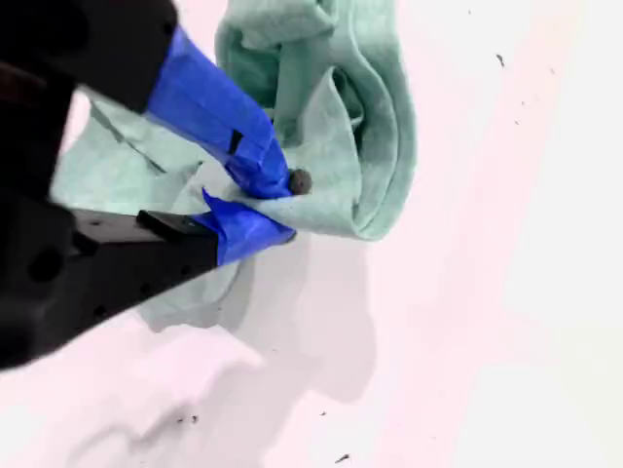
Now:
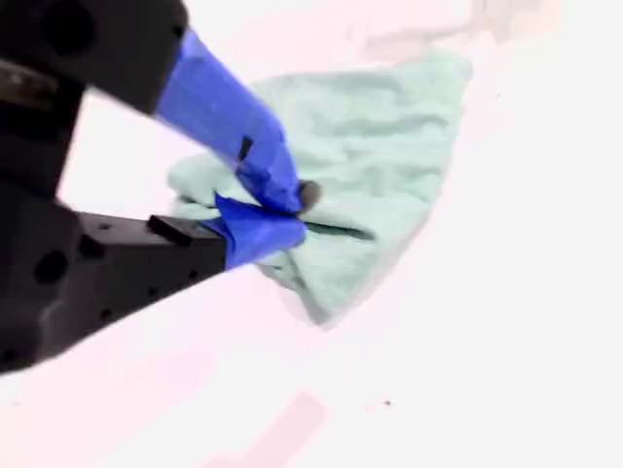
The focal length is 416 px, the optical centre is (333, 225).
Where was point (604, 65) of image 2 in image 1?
out of view
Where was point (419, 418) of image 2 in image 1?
[269, 382]
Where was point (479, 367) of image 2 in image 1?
[322, 342]
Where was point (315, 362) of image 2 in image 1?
[200, 333]
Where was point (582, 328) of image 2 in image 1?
[410, 311]
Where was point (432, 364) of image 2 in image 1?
[288, 338]
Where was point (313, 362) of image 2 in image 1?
[198, 333]
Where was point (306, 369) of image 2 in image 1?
[192, 338]
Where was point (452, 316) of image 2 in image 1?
[312, 296]
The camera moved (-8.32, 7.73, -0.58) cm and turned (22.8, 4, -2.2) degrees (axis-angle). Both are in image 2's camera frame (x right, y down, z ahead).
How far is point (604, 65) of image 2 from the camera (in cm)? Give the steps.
Match in image 1: out of view, so can't triangulate
Depth ≈ 31.4 cm
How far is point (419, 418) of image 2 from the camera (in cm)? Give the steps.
Match in image 1: (269, 382)
Lens distortion: too large to triangulate
Depth ≈ 16.5 cm
